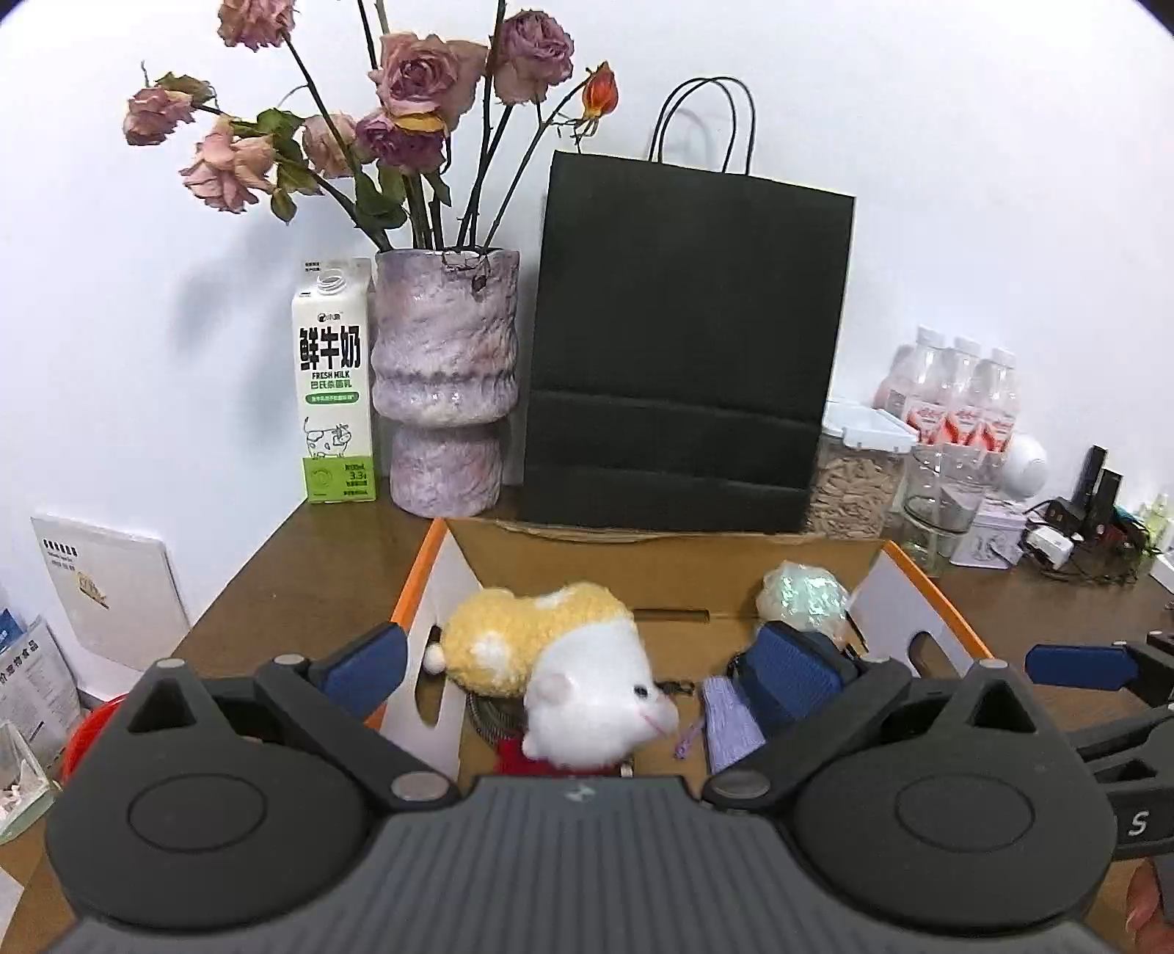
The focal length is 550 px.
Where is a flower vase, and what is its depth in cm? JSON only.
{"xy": [446, 346], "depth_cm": 41.7}
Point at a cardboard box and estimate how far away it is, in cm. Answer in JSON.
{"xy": [690, 588], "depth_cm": 38.1}
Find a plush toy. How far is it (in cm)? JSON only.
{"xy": [569, 647], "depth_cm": 23.8}
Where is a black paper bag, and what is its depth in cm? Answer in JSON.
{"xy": [690, 293], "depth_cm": 41.2}
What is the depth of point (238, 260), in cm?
49.8
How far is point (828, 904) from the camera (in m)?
0.04
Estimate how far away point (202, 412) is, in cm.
57.4
